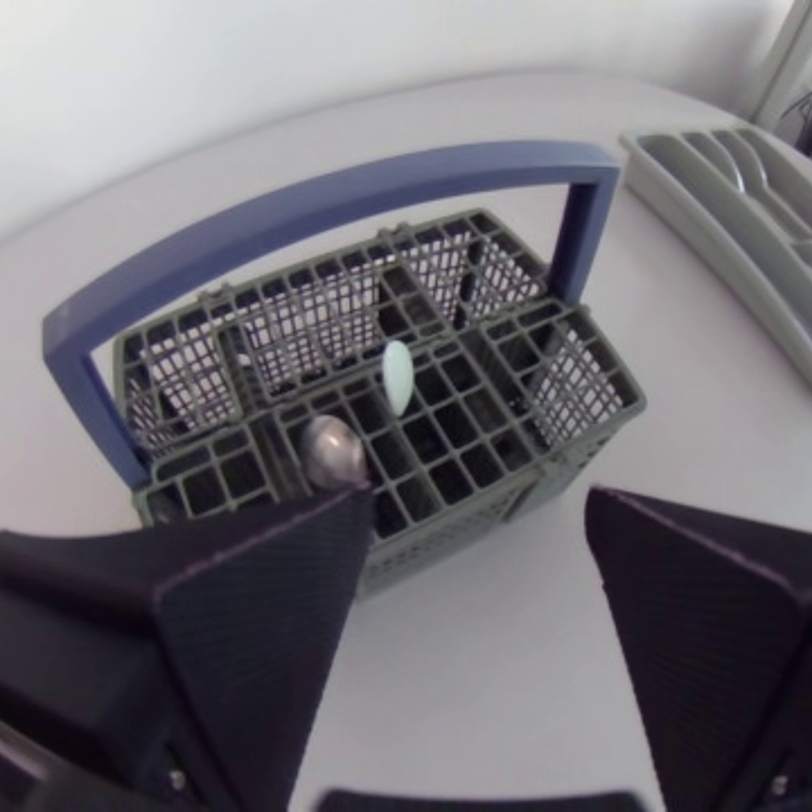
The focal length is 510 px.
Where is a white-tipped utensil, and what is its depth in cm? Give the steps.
Pixel: (393, 373)
Edges: (398, 341), (398, 416)
Size in pixels = 416 - 341 = 75 px
Real size ≈ 2.9 cm
Depth = focal length × real size / size in pixels = 510 × 2.9 / 75 = 19.7 cm
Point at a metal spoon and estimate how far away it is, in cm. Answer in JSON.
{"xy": [332, 452], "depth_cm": 17.2}
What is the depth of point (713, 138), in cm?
54.3
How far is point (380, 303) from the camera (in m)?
0.250
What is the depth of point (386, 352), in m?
0.182
